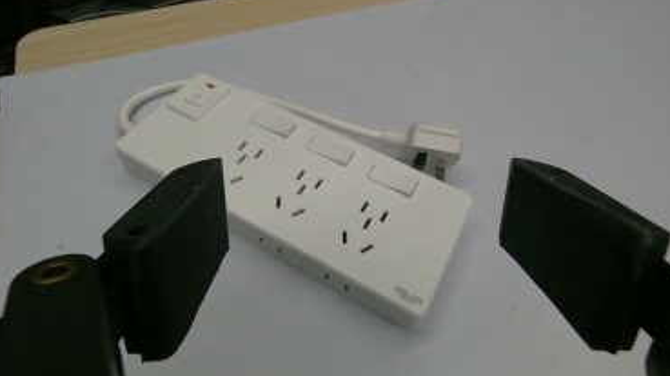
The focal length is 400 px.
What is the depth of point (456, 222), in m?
0.227
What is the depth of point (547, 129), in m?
0.307
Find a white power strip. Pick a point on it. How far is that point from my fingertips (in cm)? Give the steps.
Where the fingertips would meet: at (374, 187), depth ≈ 11.2 cm
White power strip: at (360, 220), depth ≈ 22.6 cm
Ahead = object depth − fingertip depth = 22.6 − 11.2 = 11.4 cm
Right of the fingertips ≈ 0.2 cm
Down from the fingertips ≈ 2.1 cm
Total distance = √(ahead² + right² + down²) = √(11.4² + 0.2² + 2.1²) = 11.6 cm
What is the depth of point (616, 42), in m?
0.381
